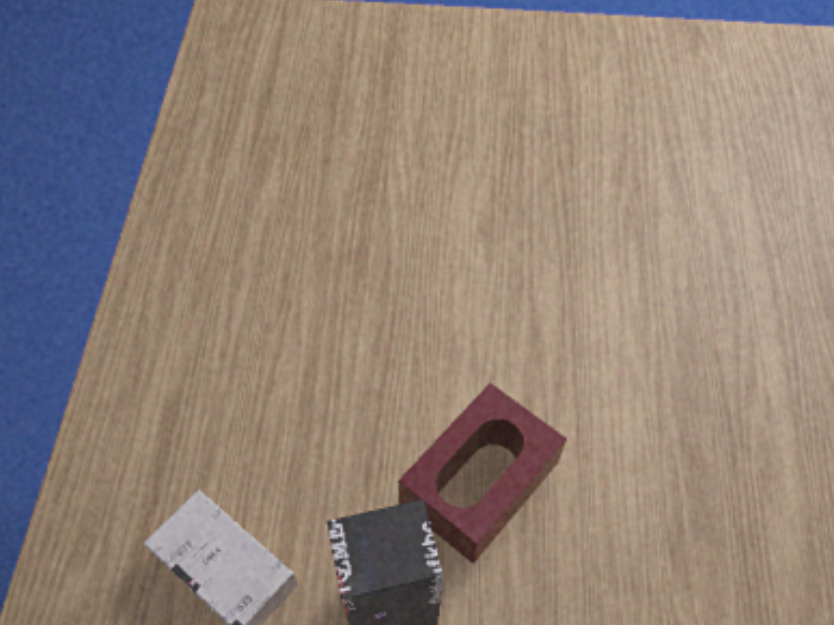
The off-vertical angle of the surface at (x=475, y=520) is 89°.
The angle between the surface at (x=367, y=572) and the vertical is 90°.
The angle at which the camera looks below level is 56°.
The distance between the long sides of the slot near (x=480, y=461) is 4 centimetres.
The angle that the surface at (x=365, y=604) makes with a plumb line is 1°.
